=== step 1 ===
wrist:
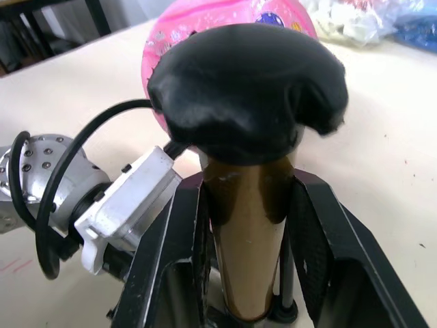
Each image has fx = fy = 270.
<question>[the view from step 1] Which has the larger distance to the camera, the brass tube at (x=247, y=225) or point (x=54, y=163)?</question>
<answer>point (x=54, y=163)</answer>
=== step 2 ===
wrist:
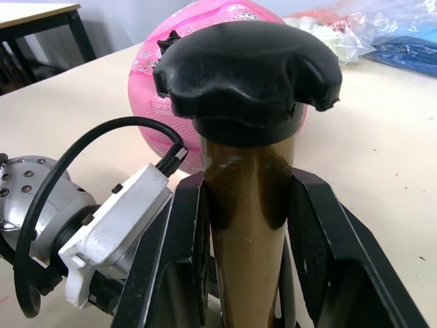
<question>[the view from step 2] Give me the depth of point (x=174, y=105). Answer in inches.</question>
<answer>2.5 inches</answer>
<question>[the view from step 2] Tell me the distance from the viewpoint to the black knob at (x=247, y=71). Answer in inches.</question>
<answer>2.3 inches</answer>
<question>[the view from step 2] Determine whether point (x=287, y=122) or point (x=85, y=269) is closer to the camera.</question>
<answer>point (x=287, y=122)</answer>
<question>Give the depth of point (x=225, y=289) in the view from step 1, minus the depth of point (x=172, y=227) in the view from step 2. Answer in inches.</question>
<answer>2.0 inches</answer>
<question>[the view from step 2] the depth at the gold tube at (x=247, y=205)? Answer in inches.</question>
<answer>3.0 inches</answer>
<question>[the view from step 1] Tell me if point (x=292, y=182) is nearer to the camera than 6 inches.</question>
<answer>yes</answer>
